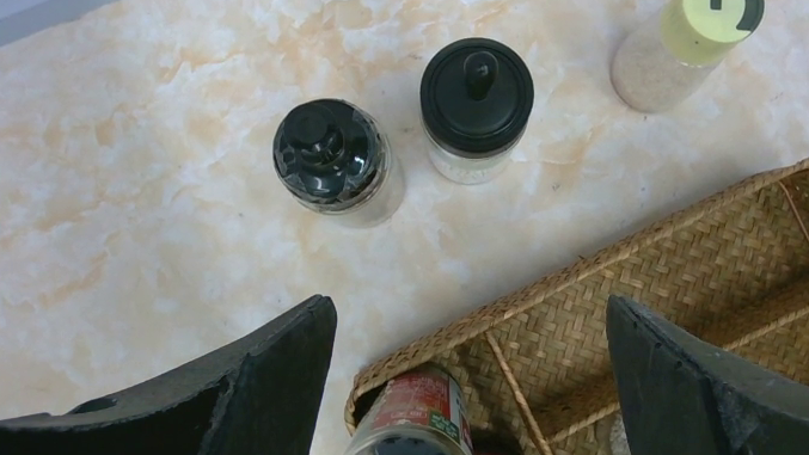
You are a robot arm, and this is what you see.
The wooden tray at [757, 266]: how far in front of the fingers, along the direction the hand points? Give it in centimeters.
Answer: Approximately 15.5 cm.
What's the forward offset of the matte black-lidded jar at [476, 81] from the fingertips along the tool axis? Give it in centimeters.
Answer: Approx. 13.8 cm.
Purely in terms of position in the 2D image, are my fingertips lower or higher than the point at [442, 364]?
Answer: Higher.
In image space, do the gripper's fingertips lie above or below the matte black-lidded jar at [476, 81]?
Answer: Below.
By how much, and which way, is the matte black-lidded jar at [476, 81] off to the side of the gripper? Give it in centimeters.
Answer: 0.3 cm to the right.
